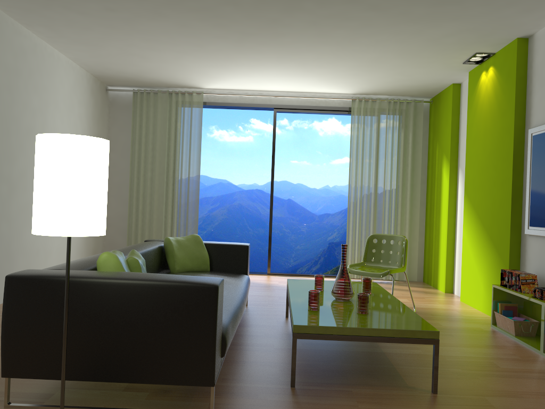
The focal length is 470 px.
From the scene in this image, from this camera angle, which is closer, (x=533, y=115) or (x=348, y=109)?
(x=533, y=115)

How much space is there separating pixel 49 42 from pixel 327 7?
9.97 ft

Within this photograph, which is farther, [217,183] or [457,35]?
[217,183]

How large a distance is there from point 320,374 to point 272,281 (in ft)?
11.3

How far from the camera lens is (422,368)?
3.02m

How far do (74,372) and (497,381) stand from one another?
2381mm

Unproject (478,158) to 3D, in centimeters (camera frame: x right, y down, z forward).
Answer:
(222, -49, 507)

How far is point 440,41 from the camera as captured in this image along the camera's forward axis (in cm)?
452

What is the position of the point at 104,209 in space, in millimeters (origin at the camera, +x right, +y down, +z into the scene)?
(-695, 19, 1948)

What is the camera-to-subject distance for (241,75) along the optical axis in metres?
5.95

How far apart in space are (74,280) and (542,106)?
3.92 m

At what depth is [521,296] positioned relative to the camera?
373cm

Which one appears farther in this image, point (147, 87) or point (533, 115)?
point (147, 87)

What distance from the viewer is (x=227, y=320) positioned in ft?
8.76

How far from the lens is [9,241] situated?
14.6 ft

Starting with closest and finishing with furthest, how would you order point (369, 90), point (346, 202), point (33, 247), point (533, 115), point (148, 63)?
point (533, 115)
point (33, 247)
point (148, 63)
point (369, 90)
point (346, 202)

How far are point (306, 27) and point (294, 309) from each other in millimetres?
2619

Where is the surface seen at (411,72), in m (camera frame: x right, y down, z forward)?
(1.63, -1.55, 5.53)

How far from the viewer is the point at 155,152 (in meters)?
6.72

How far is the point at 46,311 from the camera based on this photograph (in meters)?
2.20

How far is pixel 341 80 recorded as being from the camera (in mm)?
5988

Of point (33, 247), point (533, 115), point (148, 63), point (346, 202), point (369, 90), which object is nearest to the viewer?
point (533, 115)

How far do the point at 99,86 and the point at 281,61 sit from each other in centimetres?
274
